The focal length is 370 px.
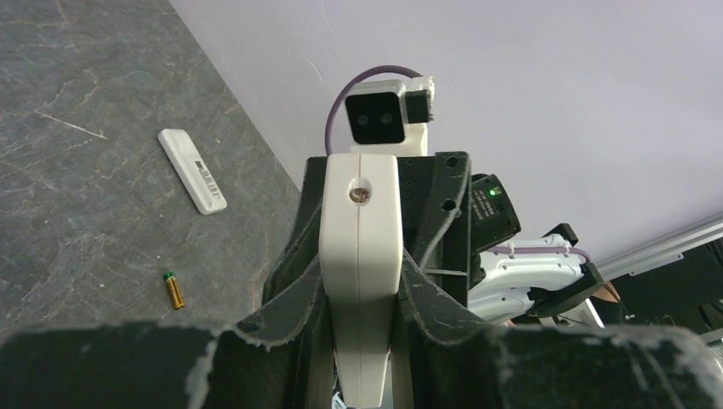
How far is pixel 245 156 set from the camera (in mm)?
675

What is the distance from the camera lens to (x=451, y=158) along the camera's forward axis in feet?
0.770

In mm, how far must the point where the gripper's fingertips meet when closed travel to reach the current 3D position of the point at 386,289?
53

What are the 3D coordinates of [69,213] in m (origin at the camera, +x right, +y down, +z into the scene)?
(-0.293, 0.008, 0.358)

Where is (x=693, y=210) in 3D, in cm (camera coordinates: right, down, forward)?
(64.1, 0.9, 71.6)

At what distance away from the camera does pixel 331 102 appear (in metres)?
0.758

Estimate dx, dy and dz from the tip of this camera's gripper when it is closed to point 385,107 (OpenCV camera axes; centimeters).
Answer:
(1.5, -8.9, 11.4)

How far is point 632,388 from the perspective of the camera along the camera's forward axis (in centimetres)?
3.1

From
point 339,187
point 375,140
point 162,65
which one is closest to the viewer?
point 339,187

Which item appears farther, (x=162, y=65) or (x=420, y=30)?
(x=420, y=30)

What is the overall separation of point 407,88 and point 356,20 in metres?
0.511

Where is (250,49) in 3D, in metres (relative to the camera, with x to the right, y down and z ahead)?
(-0.238, -0.317, 0.745)

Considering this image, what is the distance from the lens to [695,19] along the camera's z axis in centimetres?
61.2

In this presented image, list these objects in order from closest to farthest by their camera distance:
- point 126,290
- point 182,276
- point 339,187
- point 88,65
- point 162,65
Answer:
point 339,187
point 126,290
point 182,276
point 88,65
point 162,65

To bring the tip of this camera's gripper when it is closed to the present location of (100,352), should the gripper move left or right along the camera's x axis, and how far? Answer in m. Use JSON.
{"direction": "left", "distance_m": 0.022}

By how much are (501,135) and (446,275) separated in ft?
1.895

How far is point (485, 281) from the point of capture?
40.2cm

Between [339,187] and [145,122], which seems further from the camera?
[145,122]

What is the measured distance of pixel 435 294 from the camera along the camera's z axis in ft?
0.306

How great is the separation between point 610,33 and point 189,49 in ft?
2.497

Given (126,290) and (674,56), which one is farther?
(674,56)

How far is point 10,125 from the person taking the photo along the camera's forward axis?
0.350 metres

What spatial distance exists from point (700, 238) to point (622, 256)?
135 millimetres

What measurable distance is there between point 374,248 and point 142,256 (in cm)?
40.2

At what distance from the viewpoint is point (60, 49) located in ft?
1.444

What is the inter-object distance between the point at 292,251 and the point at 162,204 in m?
0.335

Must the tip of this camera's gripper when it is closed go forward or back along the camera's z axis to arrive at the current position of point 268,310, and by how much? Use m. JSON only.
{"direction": "back", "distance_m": 0.066}
